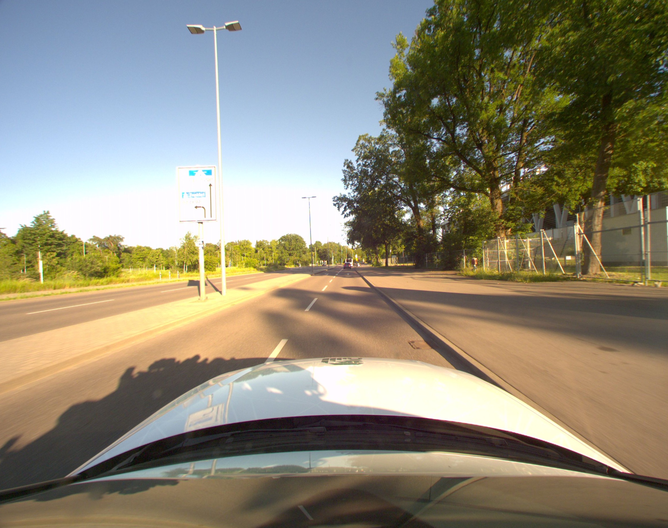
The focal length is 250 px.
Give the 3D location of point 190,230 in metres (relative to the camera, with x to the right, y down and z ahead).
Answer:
(-20.62, -4.43, 34.70)

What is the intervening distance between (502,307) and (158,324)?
883cm

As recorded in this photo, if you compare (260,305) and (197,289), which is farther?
(197,289)

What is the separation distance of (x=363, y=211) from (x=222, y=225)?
3107cm

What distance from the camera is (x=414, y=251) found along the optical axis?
37.4 m

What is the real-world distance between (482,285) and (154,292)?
17.4 m

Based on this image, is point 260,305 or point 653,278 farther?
point 653,278

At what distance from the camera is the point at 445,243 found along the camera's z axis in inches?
1019

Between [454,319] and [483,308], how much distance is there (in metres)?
1.52

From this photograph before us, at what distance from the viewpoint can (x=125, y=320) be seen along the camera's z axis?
6.36 m

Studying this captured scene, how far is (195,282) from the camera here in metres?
22.2

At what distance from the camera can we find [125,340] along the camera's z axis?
482 cm

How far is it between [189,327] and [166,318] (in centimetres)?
115

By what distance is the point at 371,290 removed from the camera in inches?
548

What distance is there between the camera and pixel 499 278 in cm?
1383

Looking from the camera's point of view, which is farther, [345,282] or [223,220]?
[345,282]

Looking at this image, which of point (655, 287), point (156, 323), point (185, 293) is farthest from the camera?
point (185, 293)

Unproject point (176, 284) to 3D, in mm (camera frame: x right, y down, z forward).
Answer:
(-13353, 1755, 20597)

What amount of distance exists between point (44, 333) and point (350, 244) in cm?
4430

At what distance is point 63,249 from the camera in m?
21.1

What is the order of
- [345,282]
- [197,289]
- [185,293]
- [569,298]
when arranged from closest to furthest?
1. [569,298]
2. [185,293]
3. [197,289]
4. [345,282]

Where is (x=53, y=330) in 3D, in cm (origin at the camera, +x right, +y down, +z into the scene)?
(-639, 152, 561)

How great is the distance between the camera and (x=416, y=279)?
687 inches
